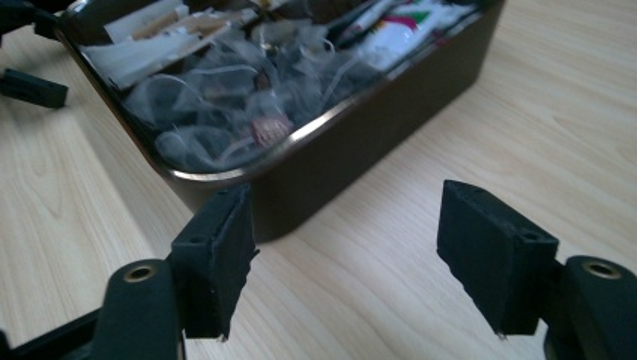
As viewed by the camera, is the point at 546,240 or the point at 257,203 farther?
the point at 257,203

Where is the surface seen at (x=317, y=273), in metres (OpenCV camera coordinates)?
(0.000, 0.051, 0.177)

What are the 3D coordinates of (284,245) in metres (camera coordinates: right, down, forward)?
(-0.019, 0.038, 0.188)

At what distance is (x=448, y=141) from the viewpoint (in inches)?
8.58

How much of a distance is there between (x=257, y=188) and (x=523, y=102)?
0.20 meters

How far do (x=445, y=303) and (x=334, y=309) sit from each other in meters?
0.06

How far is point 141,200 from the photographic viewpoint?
0.22 m

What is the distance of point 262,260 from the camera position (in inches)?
7.26

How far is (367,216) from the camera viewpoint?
0.632 ft

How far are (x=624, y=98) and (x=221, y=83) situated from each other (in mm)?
270

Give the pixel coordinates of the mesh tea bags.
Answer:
[218, 113]

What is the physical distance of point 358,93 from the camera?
0.529ft

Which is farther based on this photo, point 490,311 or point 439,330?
point 439,330

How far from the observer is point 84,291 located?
18.5cm

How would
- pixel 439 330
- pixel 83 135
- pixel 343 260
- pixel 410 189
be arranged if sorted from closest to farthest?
pixel 439 330, pixel 343 260, pixel 410 189, pixel 83 135

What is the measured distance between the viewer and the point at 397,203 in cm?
19.6

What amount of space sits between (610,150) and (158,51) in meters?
0.30

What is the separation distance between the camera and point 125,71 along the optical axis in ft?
0.69
